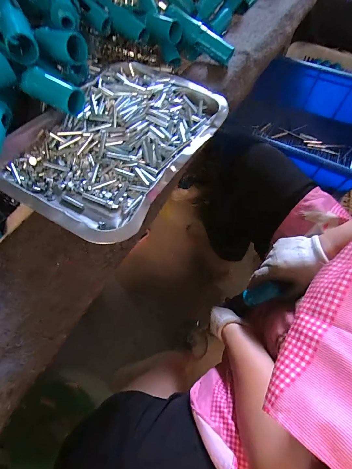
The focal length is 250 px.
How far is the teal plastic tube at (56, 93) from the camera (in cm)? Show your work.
Opposite edges: (21, 75), (84, 106)
Actual span ≈ 7.7 cm
Apparent span = √((84 − 21)² + (106 − 75)²) = 70 px
Distance from the camera = focal length × actual span / apparent span = 250 × 7.7 / 70 = 27.5 cm
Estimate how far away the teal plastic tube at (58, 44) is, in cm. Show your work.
Opposite edges: (36, 41), (87, 49)
Actual span ≈ 6.1 cm
Apparent span = √((87 − 36)² + (49 − 41)²) = 52 px
Distance from the camera = focal length × actual span / apparent span = 250 × 6.1 / 52 = 29.3 cm
